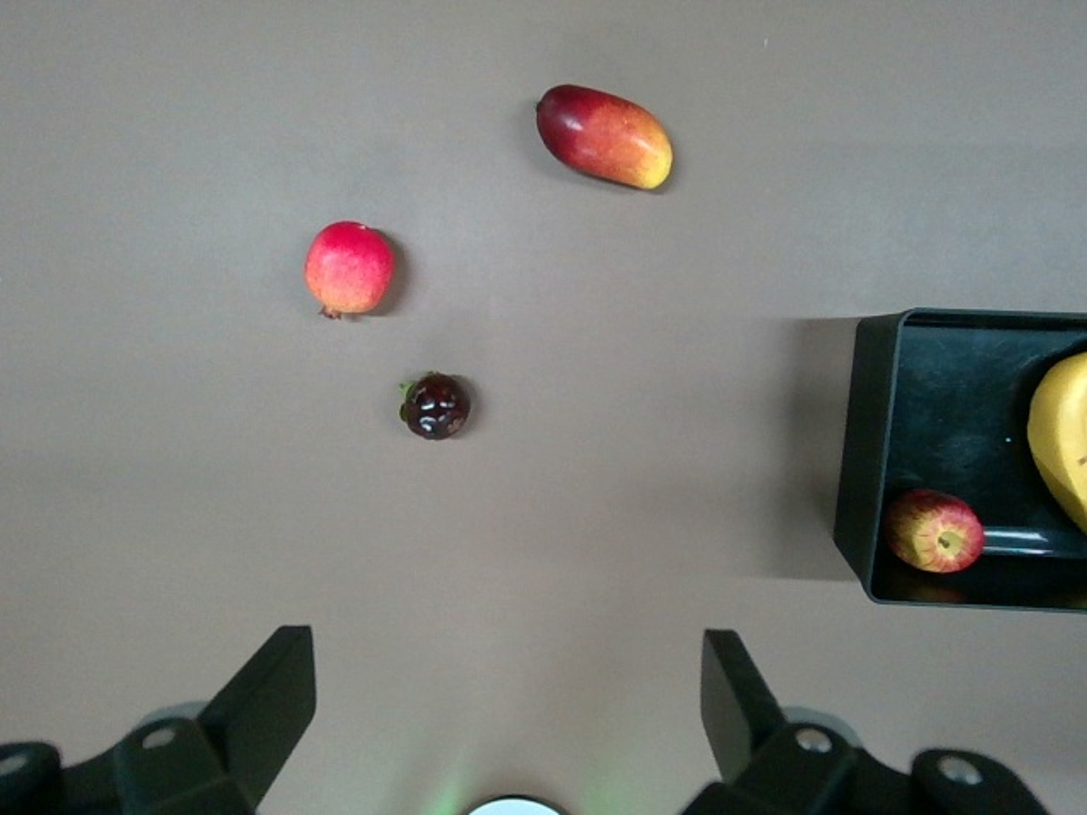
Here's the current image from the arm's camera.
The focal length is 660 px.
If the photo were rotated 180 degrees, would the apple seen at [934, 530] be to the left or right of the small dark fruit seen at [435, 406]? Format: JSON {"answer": "left"}
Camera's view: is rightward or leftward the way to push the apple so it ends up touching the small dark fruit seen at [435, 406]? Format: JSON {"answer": "leftward"}
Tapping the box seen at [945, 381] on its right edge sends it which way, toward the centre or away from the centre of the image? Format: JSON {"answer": "toward the centre"}
